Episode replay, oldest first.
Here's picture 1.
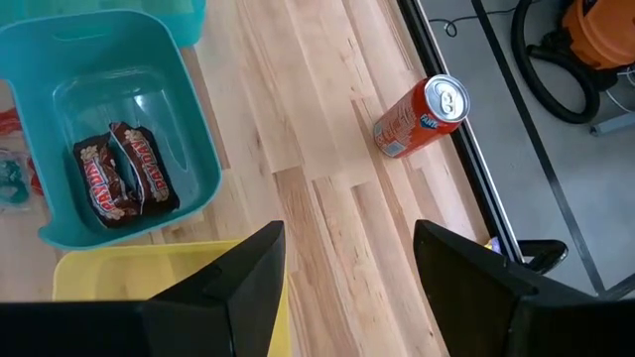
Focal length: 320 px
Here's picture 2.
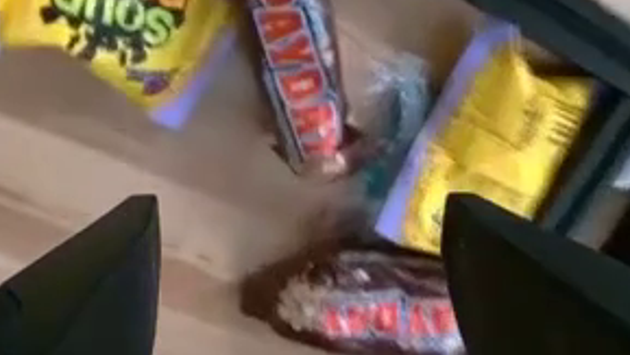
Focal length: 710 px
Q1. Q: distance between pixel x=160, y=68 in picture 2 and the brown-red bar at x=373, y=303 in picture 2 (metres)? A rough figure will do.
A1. about 0.1 m

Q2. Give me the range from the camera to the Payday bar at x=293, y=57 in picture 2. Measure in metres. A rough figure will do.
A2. about 0.2 m

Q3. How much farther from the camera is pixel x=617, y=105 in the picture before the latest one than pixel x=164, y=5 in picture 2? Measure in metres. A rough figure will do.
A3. 1.8 m

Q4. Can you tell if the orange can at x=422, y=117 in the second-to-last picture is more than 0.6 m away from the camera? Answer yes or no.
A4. no

